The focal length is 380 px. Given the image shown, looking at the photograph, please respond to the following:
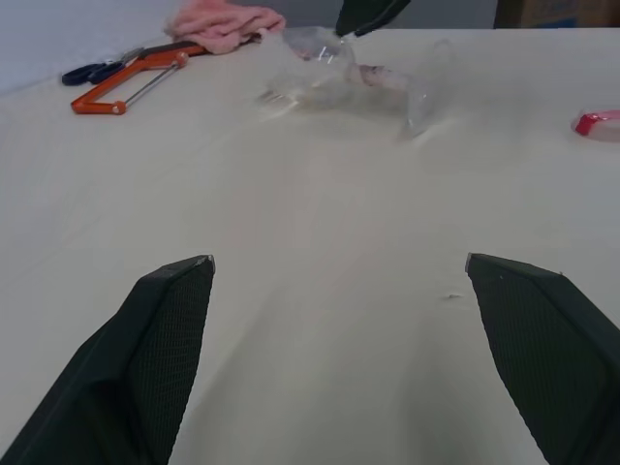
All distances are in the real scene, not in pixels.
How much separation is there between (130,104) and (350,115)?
0.280 meters

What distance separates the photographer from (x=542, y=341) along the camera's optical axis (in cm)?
7.1

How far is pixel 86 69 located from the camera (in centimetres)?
57.1

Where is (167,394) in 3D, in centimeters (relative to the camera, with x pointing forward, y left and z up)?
(7.0, 2.6, -2.9)

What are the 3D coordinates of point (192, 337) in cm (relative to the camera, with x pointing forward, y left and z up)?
(8.4, 2.6, -2.2)

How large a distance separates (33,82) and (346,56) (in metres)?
0.533

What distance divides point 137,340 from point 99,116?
18.14 inches

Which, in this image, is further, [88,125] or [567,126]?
[88,125]

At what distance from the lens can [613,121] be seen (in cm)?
27.4

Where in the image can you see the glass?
(387, 83)

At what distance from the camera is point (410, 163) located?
0.285 meters

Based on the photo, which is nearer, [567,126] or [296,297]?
[296,297]

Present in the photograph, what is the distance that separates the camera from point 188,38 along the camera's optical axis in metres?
0.595

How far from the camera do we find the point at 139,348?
0.204 ft

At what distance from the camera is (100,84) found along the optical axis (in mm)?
500

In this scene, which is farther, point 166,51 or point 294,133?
point 166,51

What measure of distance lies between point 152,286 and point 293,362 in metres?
0.104

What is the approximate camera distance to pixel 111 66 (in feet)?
1.872
